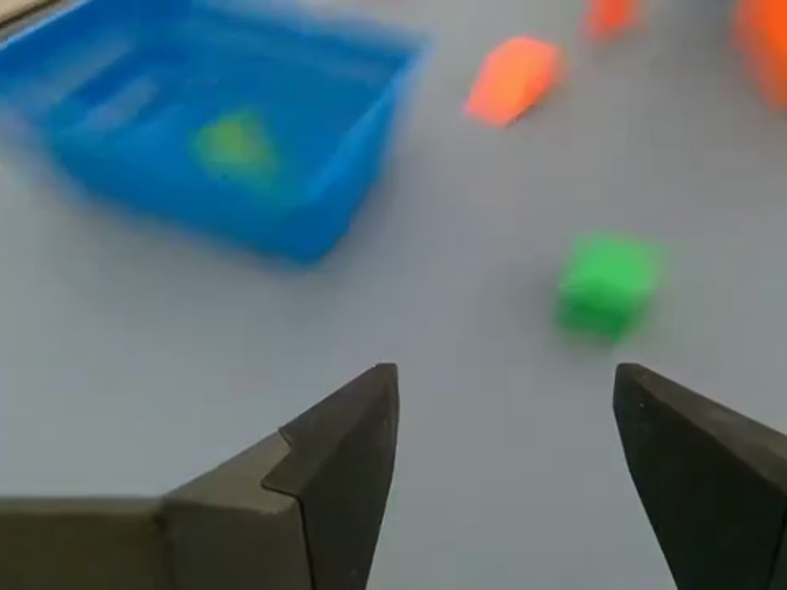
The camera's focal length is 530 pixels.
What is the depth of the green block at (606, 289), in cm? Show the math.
Actual span ≈ 4.1 cm
Edge pixels: (598, 334), (617, 239)
Span in pixels = √((617 - 598)² + (334 - 239)²) = 97 px
Depth = focal length × actual span / span in pixels = 530 × 4.1 / 97 = 22.4 cm
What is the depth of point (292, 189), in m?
0.187
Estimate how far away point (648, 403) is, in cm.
8.9
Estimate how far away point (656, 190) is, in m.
0.292
